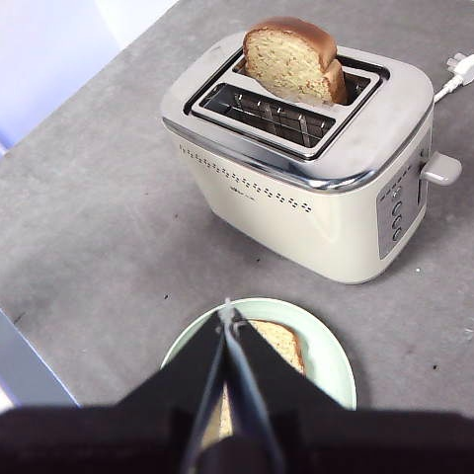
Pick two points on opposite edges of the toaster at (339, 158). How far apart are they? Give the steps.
Real span ≈ 29.2 cm
Edges: (203, 54), (420, 221)
Apparent span = √((420 - 203)² + (221 - 54)²) = 274 px
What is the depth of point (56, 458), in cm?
5.3
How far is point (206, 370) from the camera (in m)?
0.092
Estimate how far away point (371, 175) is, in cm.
34.3
